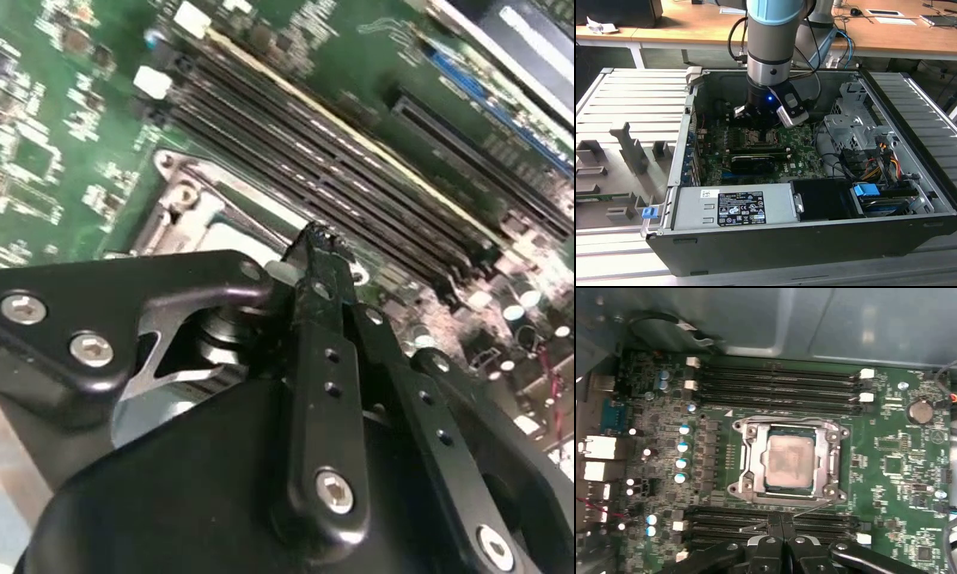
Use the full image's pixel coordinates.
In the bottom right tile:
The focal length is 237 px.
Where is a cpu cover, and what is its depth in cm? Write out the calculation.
Position in the image: (749, 460)
Opposite edges: (741, 458), (838, 464)
Size in the image = sqrt((838 - 741)^2 + (464 - 458)^2) = 97 px
Physical size ≈ 8.3 cm
Distance from the camera = focal length * physical size / size in the image = 237 * 8.3 / 97 = 20.3 cm
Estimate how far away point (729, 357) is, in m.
0.21
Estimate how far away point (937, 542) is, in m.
0.20
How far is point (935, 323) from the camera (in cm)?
14.7
